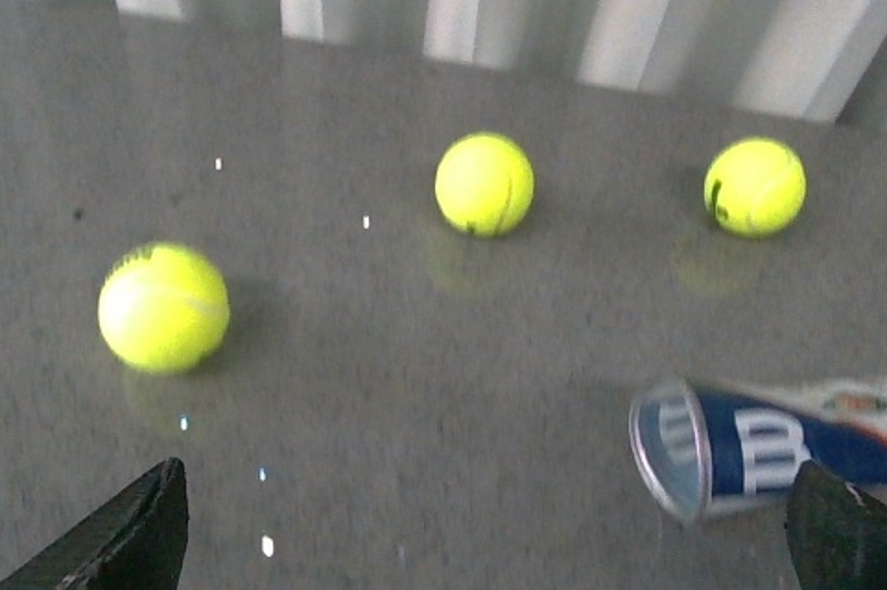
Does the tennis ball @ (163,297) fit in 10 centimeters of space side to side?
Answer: yes
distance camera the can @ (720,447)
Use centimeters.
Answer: 33.5 centimeters
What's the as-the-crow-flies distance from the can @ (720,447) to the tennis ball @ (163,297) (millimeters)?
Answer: 280 millimeters
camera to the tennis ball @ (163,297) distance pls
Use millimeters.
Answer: 376 millimeters
